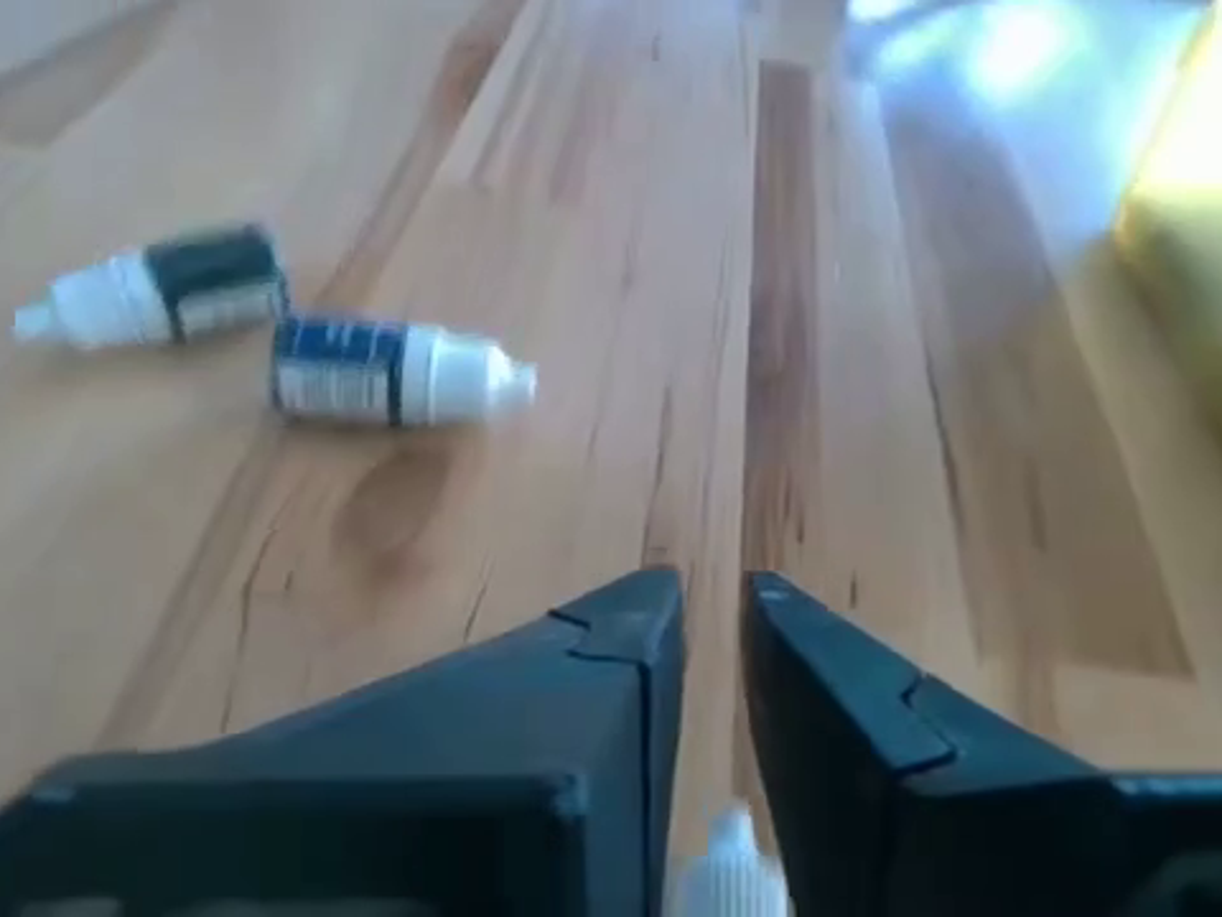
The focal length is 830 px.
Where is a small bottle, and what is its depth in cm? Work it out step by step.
Pixel: (187, 289)
Edge pixels: (135, 251), (159, 342)
Apparent size = sqrt((159 - 135)^2 + (342 - 251)^2) = 94 px
Physical size: about 1.8 cm
Distance from the camera = focal length * physical size / apparent size = 830 * 1.8 / 94 = 15.9 cm
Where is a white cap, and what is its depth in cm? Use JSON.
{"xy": [731, 882], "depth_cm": 12.0}
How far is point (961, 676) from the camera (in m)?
0.148
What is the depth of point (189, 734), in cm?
12.3
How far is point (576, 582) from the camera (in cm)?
14.9
